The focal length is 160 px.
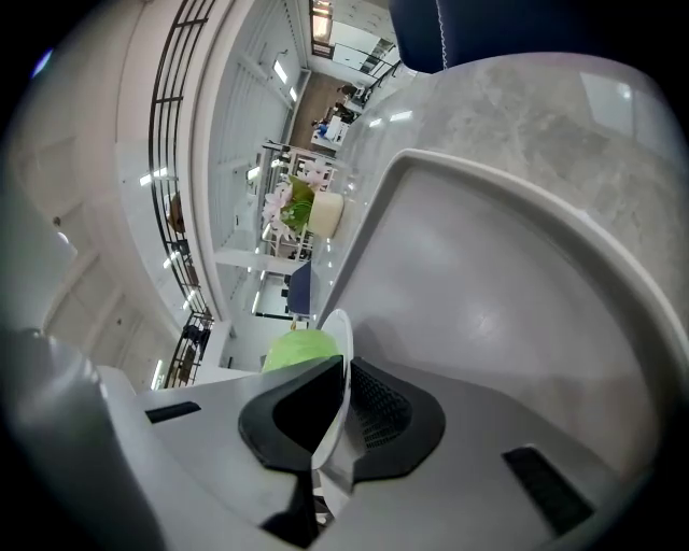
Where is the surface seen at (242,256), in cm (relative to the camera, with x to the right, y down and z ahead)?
(-192.7, -40.1, 273.8)

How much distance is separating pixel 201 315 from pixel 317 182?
18.436ft

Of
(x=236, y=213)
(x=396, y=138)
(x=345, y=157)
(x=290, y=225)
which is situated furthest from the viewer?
(x=236, y=213)

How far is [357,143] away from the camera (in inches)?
15.18

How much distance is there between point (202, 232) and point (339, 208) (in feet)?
10.15

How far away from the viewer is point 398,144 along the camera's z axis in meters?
0.18

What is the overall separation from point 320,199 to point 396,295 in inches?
13.10

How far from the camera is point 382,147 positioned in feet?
0.76

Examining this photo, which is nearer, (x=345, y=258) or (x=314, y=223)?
(x=345, y=258)

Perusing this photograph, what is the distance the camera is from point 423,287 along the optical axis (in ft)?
0.37

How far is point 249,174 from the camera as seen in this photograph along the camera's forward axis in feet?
9.81

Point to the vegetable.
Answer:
[297,352]

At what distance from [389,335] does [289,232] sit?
0.34 m

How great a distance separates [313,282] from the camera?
2.052ft

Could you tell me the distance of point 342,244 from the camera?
343 millimetres

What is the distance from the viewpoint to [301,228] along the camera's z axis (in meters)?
0.40

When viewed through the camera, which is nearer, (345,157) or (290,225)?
(290,225)

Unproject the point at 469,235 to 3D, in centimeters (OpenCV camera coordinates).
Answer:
(7.4, -2.5, 8.0)
